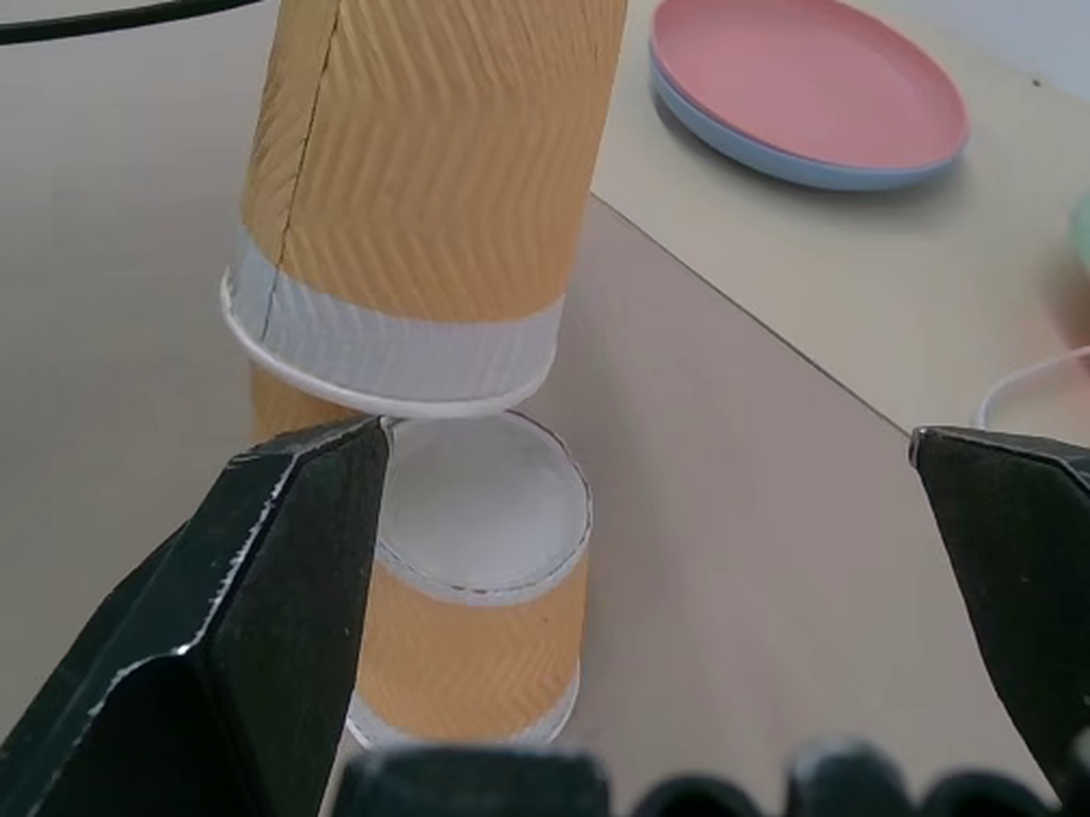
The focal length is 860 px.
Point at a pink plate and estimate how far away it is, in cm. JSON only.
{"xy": [801, 72], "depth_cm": 53.1}
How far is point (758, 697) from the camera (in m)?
0.26
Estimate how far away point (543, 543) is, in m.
0.19
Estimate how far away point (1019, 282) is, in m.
0.44
